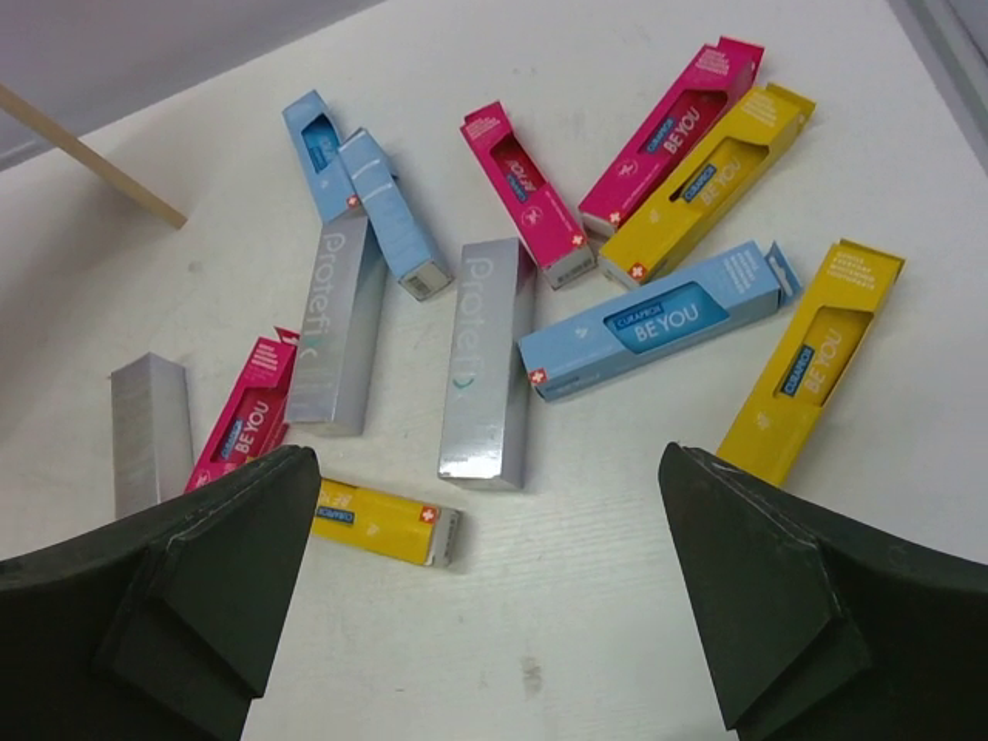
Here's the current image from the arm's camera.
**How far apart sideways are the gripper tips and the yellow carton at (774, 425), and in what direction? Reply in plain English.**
The sideways correction needed to align the end effector with the yellow carton at (774, 425) is 153 millimetres to the right.

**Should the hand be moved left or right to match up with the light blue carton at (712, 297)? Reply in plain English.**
The lateral correction needed for the light blue carton at (712, 297) is to the right.

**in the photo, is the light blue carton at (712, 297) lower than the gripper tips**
No.

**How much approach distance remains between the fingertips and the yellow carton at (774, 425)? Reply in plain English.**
The axial distance from the jaws to the yellow carton at (774, 425) is 102 millimetres.

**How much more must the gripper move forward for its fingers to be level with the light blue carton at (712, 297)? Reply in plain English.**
The approach depth from the fingertips to the light blue carton at (712, 297) is about 186 millimetres.

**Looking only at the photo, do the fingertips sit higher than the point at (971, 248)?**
No.

